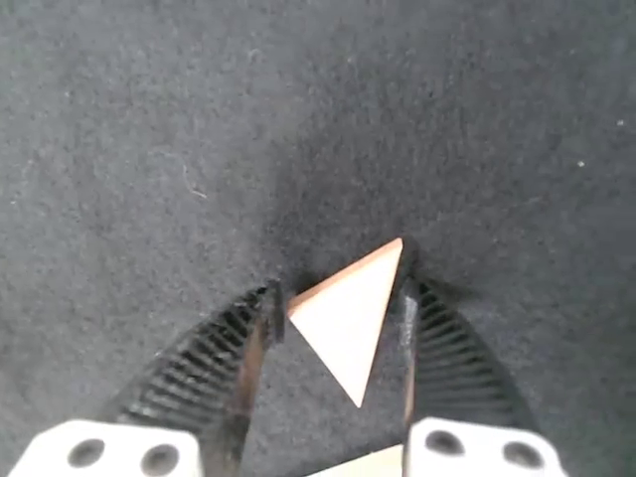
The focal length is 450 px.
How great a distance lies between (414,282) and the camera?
11.6 centimetres

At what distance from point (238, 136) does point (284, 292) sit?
0.044m

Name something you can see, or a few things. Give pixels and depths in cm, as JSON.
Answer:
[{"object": "black cloth", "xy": [318, 118], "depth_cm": 10.9}, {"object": "pale triangle", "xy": [348, 324], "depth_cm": 12.0}]

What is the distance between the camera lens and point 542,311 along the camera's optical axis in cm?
11.5

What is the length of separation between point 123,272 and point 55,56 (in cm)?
6.0

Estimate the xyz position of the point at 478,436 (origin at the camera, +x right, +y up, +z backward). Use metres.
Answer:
(0.027, -0.034, -0.074)

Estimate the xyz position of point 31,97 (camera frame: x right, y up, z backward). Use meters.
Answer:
(-0.074, 0.035, -0.119)

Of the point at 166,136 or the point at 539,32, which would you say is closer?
the point at 539,32

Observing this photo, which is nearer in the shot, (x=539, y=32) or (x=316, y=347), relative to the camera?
(x=539, y=32)

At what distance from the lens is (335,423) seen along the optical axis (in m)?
0.138

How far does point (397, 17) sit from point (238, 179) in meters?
0.053

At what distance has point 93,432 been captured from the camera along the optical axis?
74 mm

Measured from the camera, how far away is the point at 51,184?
126 mm

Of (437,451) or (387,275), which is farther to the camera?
(387,275)

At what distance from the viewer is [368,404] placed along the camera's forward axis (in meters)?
0.134

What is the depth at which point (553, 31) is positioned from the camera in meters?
0.095

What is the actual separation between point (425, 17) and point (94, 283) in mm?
115

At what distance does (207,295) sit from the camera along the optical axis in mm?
130
